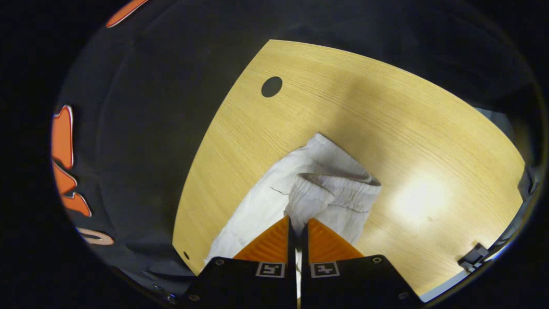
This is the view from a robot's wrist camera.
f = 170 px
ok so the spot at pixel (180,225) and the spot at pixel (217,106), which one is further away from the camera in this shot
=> The spot at pixel (180,225)
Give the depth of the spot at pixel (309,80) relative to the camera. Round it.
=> 0.28 m
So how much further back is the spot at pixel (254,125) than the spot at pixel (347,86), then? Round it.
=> 0.10 m
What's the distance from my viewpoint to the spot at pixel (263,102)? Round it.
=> 0.33 m
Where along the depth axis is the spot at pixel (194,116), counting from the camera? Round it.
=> 0.37 m
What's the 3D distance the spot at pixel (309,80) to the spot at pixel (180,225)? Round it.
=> 0.70 m
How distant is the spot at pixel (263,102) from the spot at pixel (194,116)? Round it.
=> 0.18 m
